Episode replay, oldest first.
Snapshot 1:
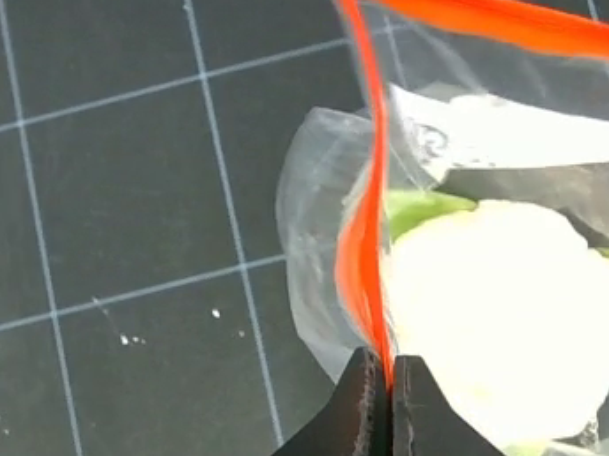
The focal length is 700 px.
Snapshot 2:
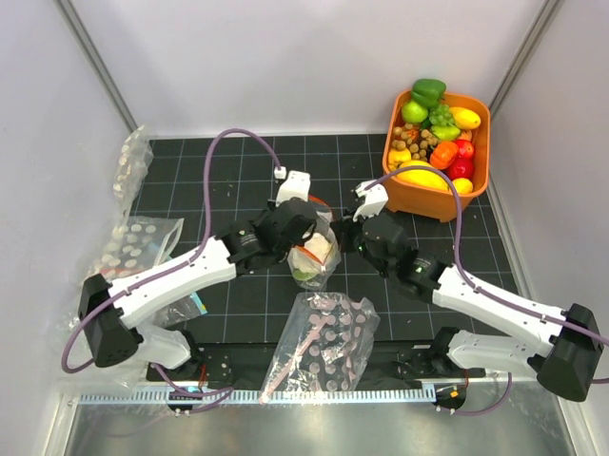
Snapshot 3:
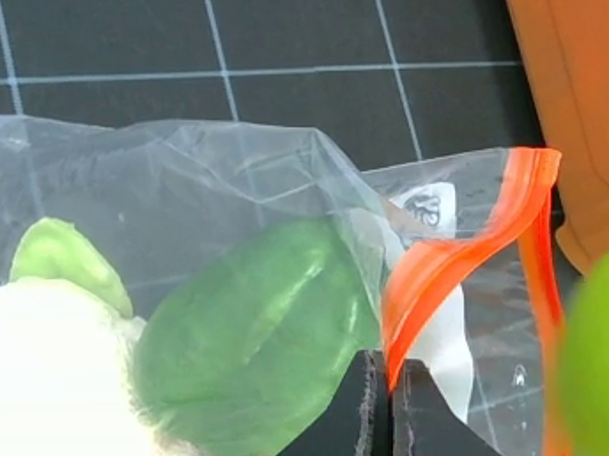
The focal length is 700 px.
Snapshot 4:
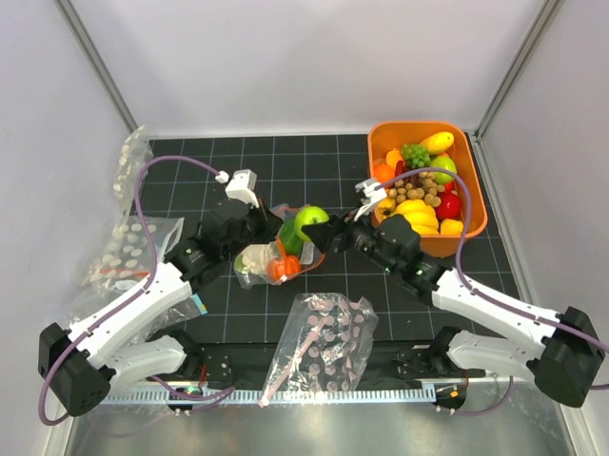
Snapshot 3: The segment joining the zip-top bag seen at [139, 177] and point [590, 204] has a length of 257mm.
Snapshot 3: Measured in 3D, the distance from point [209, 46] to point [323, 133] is 76mm.
